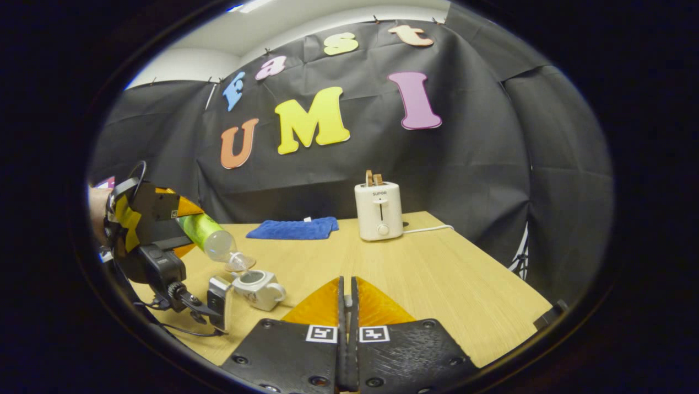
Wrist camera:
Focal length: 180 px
Tell me the distance from the viewpoint to the surface at (229, 208). Round it. Use a full sentence. Along the camera's viewing axis, the surface at (229, 208) is 99 cm out.
please estimate depth for the surface at (237, 324)
Round it. Use a full sentence. Seen from the camera, the surface at (237, 324) lies at a depth of 16 cm.
Is the surface at (236, 227) more than 60 cm from where the picture was taken? (yes/no) yes
Of the surface at (405, 205) and the surface at (451, 291), which is a longer way from the camera? Use a full sentence. When the surface at (405, 205) and the surface at (451, 291) are compared by camera distance, the farther is the surface at (405, 205).
i need the depth for the surface at (345, 166)
Round it. Use a full sentence. The camera sees the surface at (345, 166) at a depth of 75 cm.
In this picture, how far from the camera is the surface at (232, 211)? Round it. Use a full sentence. In this image, the depth of the surface at (232, 211) is roughly 99 cm.
What's the length of the vector from the surface at (229, 208) to the surface at (405, 205)? Round it. Use a full sentence. The direct distance between the surface at (229, 208) and the surface at (405, 205) works out to 105 cm.
